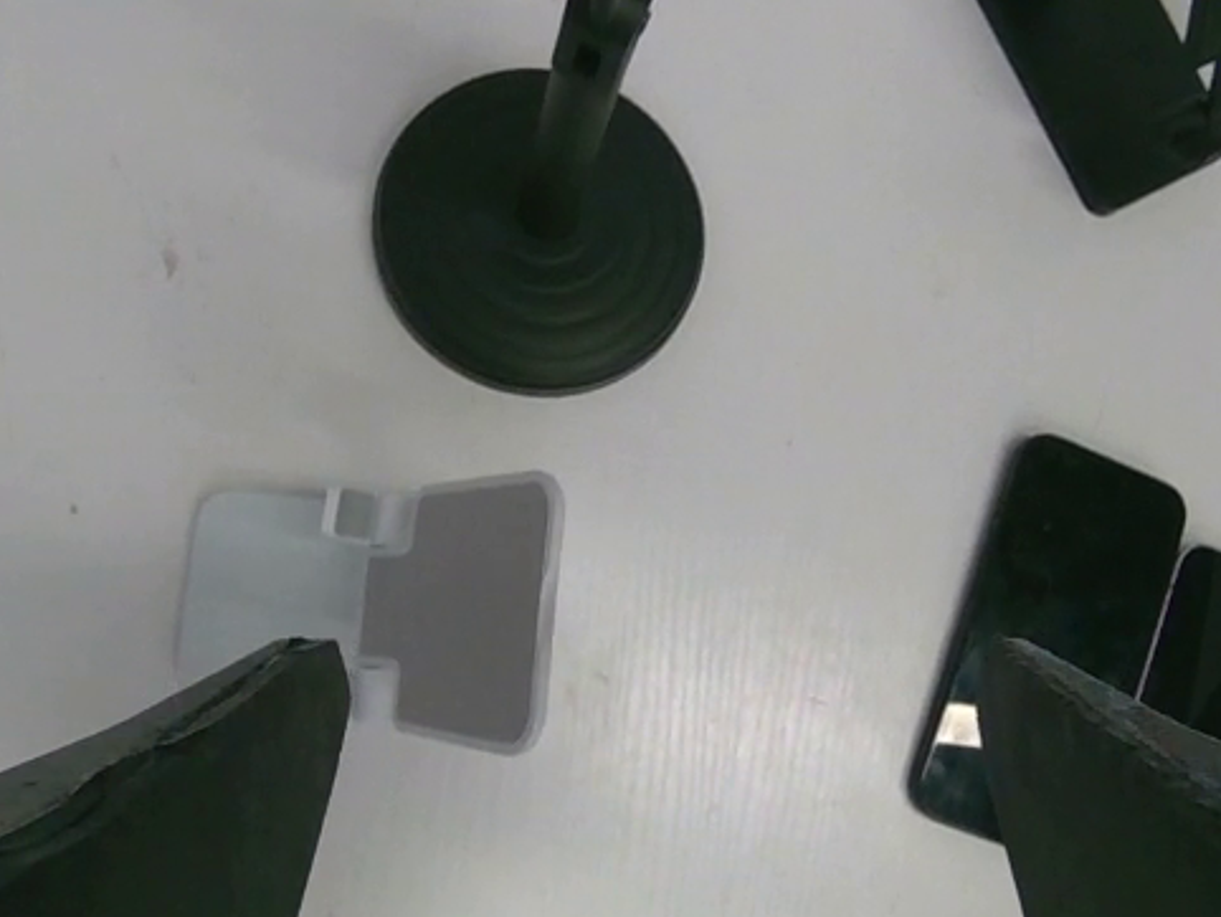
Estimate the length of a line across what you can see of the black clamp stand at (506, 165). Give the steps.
Real size ≈ 10.3 cm
Endpoints: (378, 187), (668, 138)
Size in pixels = √((668 - 378)² + (187 - 138)²) = 294 px
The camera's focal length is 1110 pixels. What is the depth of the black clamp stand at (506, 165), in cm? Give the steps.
Distance from the camera = focal length · real size / size in pixels = 1110 · 10.3 / 294 = 38.9 cm
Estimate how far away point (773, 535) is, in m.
0.392
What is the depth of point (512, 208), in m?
0.370
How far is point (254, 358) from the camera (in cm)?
36.8
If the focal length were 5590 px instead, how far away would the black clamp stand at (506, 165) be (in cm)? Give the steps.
Distance from the camera = focal length · real size / size in pixels = 5590 · 10.3 / 294 = 195.8 cm
